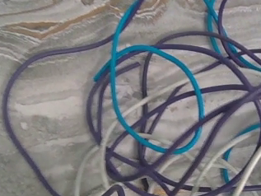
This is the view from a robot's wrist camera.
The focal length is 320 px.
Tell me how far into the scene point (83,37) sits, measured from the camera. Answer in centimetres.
13.2 centimetres.
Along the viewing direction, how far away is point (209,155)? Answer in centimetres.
13.6 centimetres.
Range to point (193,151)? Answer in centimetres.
13.4 centimetres.
